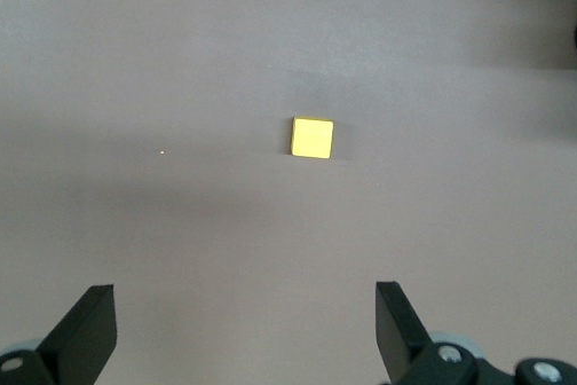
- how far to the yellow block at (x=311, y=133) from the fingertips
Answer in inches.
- Around 16.9 in
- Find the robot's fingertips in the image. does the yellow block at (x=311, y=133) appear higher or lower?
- Higher
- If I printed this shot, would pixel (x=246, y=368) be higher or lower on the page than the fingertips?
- Lower
